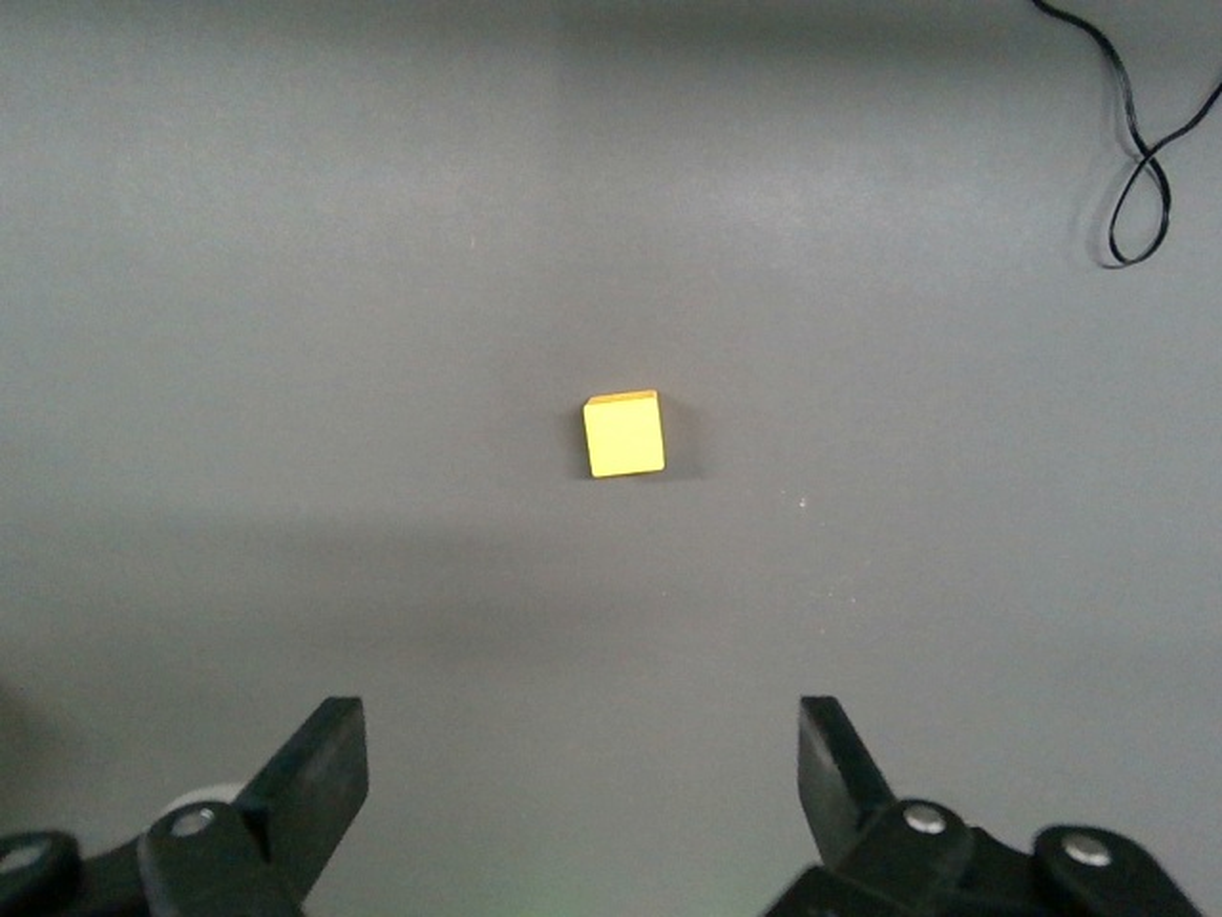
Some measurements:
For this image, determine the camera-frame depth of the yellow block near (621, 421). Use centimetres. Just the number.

50.5

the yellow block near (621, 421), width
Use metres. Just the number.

0.050

